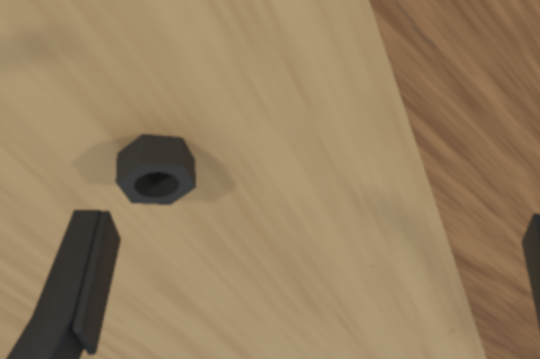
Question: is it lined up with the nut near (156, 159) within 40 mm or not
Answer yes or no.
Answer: no

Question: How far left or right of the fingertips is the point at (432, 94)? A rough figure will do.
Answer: It's 32 mm to the right.

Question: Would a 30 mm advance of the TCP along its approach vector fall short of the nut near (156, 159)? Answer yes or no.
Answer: yes

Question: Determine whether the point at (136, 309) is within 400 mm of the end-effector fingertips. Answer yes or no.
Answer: yes

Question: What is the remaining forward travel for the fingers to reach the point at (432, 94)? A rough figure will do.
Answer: Looks like 70 mm.

